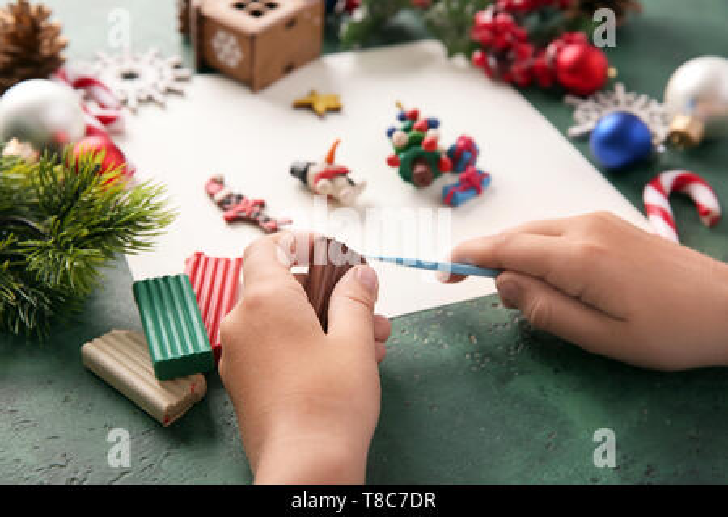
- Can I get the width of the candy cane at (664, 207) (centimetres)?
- 4.8 centimetres
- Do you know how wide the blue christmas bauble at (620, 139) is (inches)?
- 1.7 inches
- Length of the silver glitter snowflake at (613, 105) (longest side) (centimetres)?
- 7.8 centimetres
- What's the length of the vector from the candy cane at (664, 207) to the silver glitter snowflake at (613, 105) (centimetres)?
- 12.4 centimetres
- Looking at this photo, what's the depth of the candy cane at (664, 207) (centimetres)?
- 80.7 centimetres
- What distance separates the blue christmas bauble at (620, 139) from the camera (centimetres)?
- 82.9 centimetres
